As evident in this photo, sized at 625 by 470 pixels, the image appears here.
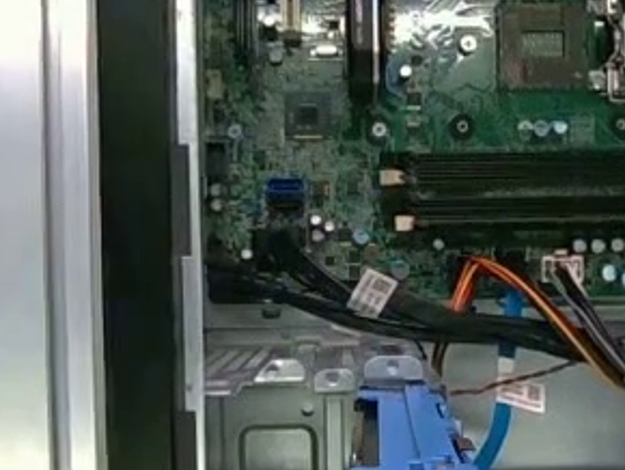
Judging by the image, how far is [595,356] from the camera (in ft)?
1.106

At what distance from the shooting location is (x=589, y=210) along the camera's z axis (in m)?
0.388

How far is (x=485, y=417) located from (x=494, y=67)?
0.162 metres

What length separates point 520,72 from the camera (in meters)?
0.398

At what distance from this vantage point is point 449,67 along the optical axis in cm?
40.0

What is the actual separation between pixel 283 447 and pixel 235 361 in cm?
10.1

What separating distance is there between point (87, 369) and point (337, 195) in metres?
0.148

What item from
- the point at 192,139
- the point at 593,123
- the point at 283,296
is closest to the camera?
the point at 192,139

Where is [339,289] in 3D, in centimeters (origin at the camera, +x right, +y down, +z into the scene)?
(1.1, 2.2, 33.5)

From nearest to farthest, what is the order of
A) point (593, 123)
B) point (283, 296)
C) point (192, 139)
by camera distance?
point (192, 139) → point (283, 296) → point (593, 123)

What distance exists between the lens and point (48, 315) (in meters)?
0.420

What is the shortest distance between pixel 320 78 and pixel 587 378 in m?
0.194

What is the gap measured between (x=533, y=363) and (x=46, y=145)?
0.252 meters

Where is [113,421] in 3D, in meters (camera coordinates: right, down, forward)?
(-0.055, 0.052, 0.240)

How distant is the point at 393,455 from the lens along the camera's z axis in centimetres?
16.1

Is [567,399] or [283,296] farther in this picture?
[567,399]

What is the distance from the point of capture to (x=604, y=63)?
0.397m

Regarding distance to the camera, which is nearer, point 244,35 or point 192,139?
point 192,139

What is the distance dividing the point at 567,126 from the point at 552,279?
0.077m

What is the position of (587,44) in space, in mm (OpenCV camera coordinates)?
(129, -89, 397)

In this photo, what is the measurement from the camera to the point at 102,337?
9.51 inches

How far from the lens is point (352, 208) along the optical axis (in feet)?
1.302

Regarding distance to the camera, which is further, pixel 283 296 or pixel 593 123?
pixel 593 123
